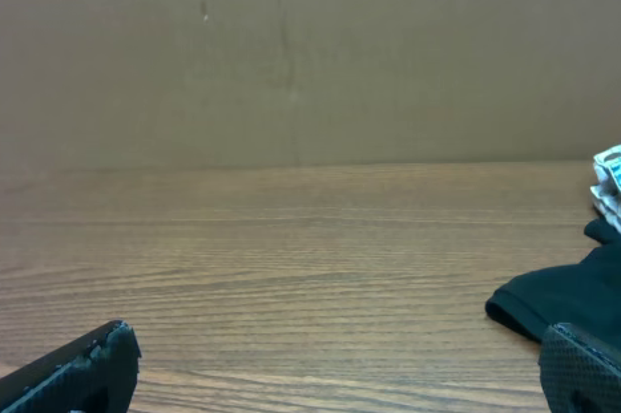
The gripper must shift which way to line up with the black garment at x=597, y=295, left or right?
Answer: right
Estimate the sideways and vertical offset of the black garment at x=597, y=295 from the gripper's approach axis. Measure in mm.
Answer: 201 to the right and 144 down
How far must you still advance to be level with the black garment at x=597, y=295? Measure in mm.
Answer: 199
